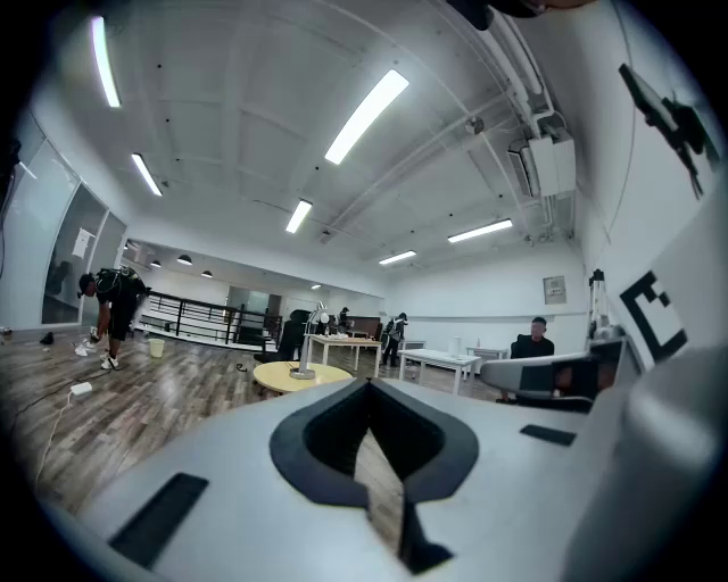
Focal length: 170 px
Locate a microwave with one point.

The camera can't see the microwave from here.

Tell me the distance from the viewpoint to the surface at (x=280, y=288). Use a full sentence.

The distance from the camera to the surface at (x=280, y=288) comes out to 606 centimeters.

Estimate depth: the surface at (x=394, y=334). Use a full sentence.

The image puts the surface at (x=394, y=334) at a depth of 453 centimeters.

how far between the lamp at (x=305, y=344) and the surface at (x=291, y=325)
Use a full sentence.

Between the lamp at (x=305, y=344) and the surface at (x=291, y=325), the distance is 122 centimeters.

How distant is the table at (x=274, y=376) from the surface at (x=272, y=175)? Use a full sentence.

The straight-line distance between the surface at (x=272, y=175) and the table at (x=274, y=376) is 386 centimeters.

